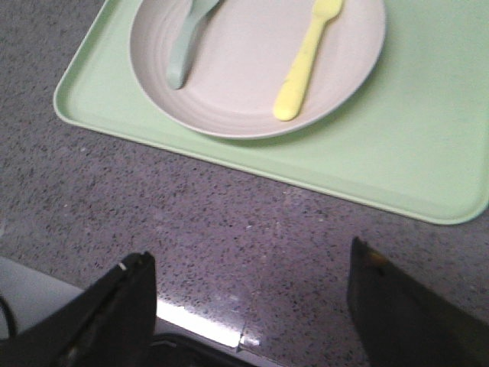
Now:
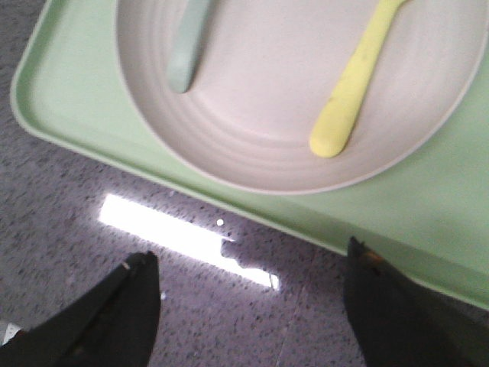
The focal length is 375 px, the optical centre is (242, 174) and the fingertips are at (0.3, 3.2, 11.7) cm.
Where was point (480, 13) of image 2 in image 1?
[378, 16]
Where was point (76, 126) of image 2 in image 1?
[100, 118]
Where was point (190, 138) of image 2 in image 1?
[185, 114]
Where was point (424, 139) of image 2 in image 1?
[349, 93]
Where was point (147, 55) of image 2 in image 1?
[152, 65]
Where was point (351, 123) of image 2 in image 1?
[301, 95]
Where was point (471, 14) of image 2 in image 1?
[374, 18]
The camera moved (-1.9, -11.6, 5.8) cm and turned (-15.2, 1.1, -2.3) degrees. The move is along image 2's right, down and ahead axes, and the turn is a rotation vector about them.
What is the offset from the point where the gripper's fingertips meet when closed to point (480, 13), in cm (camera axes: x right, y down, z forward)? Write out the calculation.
Same point in image 1: (378, 16)
Lens distortion: small
Without the rotation = (378, 16) rotated by (15.2, -1.1, 2.3) degrees = (401, -111)
Parallax in y = -111 - 13 = -124 px
Pixels from centre = -111 - 174 = -285 px
Depth = (focal length * move down - pixels from centre * move ahead) / parallax = (375 * (-11.6) - (-285) * 5.8) / (-124) = (-4350 - (-1653)) / (-124) = -2697 / (-124) = 21.8 cm
Right of the camera = (x - centre x) * depth / focal length = (480 - 242) * 21.8 / 375 = 13.8 cm
Down from the camera = (y - centre y) * depth / focal length = (13 - 174) * 21.8 / 375 = -9.4 cm
From the fingertips = (right, down, depth) - fingertips = (13.8, -9.4, 21.8) - (0.3, 3.2, 11.7) = (13.5, -12.6, 10.1) cm
Between the fingers? no
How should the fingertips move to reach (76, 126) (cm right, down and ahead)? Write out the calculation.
Same point in image 1: (100, 118)
Lens distortion: small
Without the rotation = (100, 118) rotated by (15.2, -1.1, 2.3) degrees = (84, 2)
Parallax in y = 2 - 126 = -124 px
Pixels from centre = 2 - 174 = -172 px
Depth = (focal length * move down - pixels from centre * move ahead) / parallax = (375 * (-11.6) - (-172) * 5.8) / (-124) = (-4350 - (-997.6)) / (-124) = -3352.4 / (-124) = 27.0 cm
Right of the camera: about -11.8 cm
Down from the camera: about -3.4 cm
From the fingertips = (right, down, depth) - fingertips = (-11.8, -3.4, 27.0) - (0.3, 3.2, 11.7) = (-12.1, -6.6, 15.3) cm
Between the fingers? no
